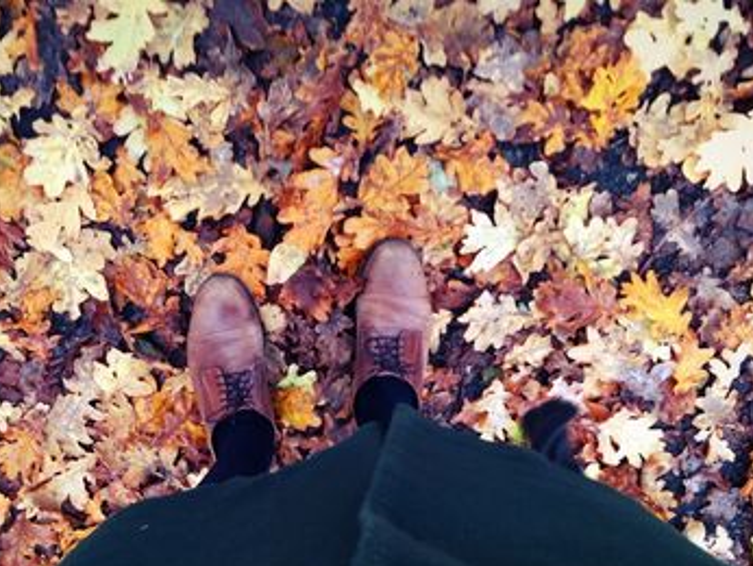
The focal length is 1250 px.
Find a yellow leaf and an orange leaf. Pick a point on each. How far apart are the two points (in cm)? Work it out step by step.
Yellow leaf: at (614, 96), depth: about 164.5 cm
Orange leaf: at (307, 207), depth: about 166.4 cm
Offset across the image: about 42.8 cm
Depth offset = 166.4 - 164.5 = 1.9 cm
Total distance = sqrt(offset across the image^2 + depth offset^2) = sqrt(42.8^2 + 1.9^2) = 42.8 cm
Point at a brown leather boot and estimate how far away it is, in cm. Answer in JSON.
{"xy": [392, 316], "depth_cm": 169.4}
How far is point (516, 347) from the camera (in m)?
1.73
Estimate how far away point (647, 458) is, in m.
1.78
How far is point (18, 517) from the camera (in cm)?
174.0
